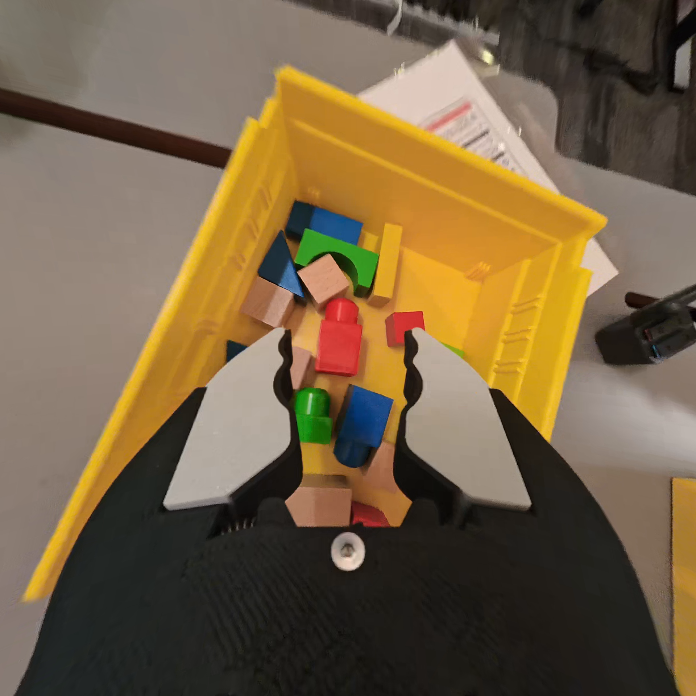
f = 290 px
The depth of the surface at x=689, y=666 is 32.3 centimeters.
Going straight from the surface at x=72, y=290 to the surface at x=624, y=139 covers 191.8 centimeters.
When the surface at x=322, y=11 and the surface at x=489, y=445 are compared by camera distance, the farther is the surface at x=322, y=11.
